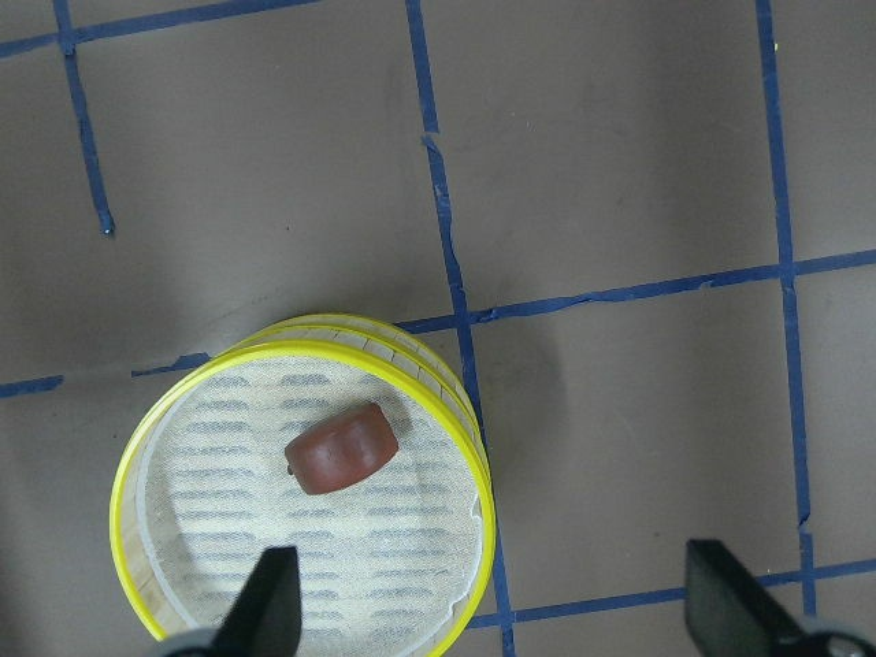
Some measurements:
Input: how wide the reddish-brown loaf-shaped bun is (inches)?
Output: Around 1.6 in.
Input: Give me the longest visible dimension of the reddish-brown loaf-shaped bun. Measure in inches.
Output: Around 2.5 in.
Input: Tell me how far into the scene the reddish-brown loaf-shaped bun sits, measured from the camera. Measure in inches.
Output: Around 14.3 in.
